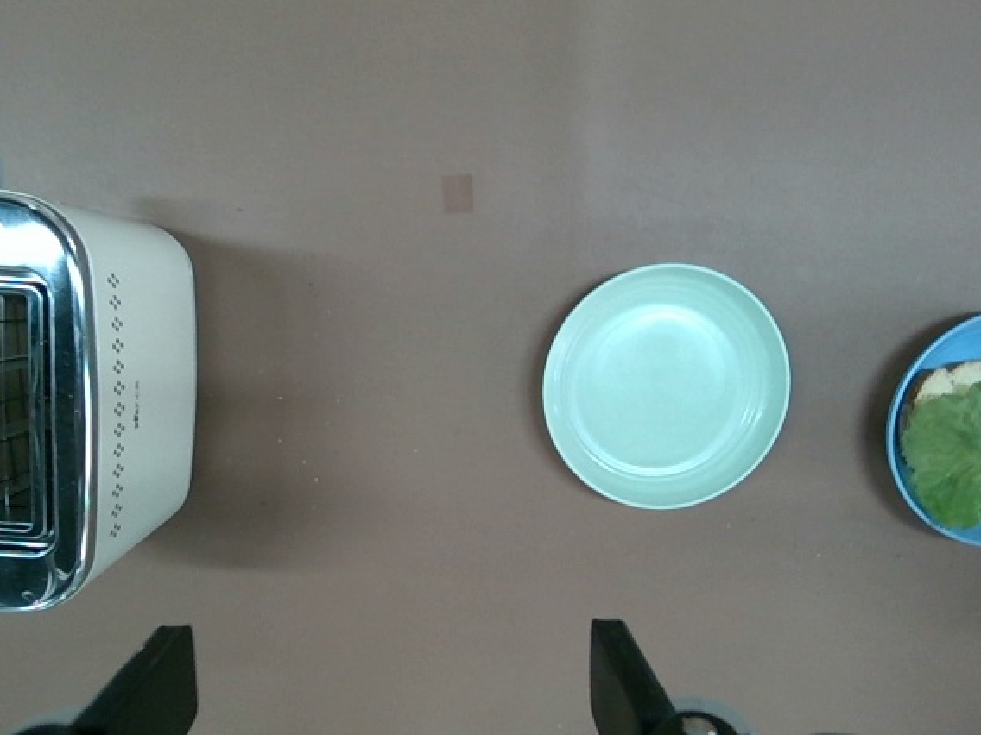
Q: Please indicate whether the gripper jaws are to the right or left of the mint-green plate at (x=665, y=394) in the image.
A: left
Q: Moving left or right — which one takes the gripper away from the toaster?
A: right
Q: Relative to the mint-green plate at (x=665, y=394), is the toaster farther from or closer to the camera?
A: closer
